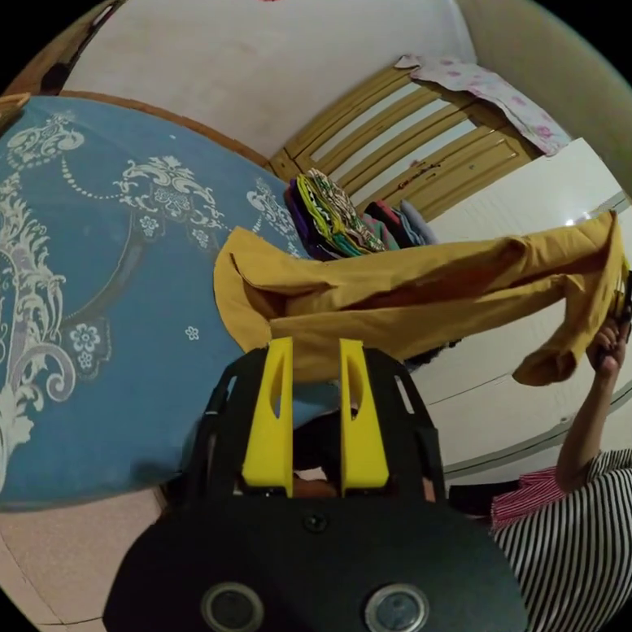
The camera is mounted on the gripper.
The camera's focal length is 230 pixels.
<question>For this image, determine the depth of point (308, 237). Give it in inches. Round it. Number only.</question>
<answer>35</answer>
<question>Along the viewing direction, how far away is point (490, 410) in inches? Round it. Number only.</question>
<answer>51</answer>
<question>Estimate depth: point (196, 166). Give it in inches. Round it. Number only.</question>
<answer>24</answer>
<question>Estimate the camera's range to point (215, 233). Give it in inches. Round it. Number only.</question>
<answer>21</answer>
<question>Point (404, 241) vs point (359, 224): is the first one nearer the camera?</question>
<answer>nope</answer>
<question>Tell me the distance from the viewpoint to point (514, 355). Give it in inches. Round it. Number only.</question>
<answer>48</answer>
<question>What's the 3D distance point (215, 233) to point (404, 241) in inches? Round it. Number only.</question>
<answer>44</answer>
